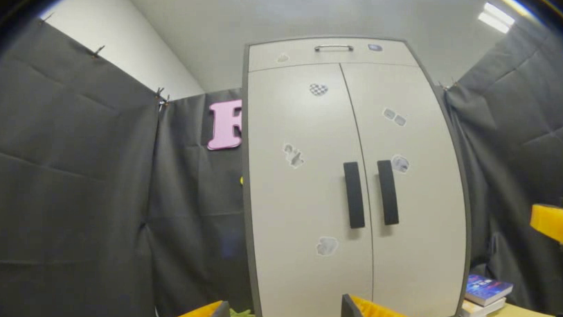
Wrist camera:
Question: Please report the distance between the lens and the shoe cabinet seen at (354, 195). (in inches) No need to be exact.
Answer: 17 in

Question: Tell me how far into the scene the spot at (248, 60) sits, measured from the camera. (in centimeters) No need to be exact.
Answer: 67 cm

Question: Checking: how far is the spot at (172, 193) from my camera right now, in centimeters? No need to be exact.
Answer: 108 cm

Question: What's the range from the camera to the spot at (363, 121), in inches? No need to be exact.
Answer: 21 in

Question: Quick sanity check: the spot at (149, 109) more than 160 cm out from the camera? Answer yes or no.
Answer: no

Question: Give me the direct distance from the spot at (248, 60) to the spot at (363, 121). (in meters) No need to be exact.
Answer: 0.43 m

